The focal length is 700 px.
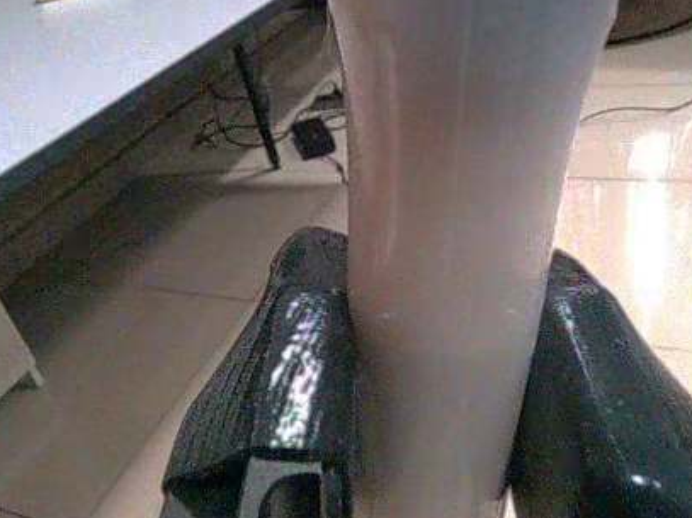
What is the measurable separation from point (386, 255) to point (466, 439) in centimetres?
2.4

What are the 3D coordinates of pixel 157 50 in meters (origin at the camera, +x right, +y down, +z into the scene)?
(-0.170, -0.188, 0.618)

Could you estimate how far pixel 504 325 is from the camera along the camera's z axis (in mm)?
67

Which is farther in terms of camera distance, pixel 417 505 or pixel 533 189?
pixel 417 505

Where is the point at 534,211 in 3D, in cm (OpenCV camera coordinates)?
(1.7, -0.4, 6.0)

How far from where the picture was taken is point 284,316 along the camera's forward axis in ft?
0.231

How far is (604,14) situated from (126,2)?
33.13 inches

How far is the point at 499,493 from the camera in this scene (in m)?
0.086

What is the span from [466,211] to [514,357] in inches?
0.78

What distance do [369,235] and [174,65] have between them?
0.570 m

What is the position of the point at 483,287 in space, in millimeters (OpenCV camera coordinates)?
(13, 3, 63)

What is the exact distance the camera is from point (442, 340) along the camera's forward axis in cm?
6.7

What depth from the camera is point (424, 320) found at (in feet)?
0.216

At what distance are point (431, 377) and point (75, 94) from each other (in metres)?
0.558

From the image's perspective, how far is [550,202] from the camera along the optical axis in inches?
2.42

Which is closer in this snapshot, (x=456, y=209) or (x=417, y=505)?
(x=456, y=209)

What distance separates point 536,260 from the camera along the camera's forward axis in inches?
2.55

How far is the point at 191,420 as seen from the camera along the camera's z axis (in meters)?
0.066

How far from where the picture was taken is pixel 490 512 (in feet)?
0.284
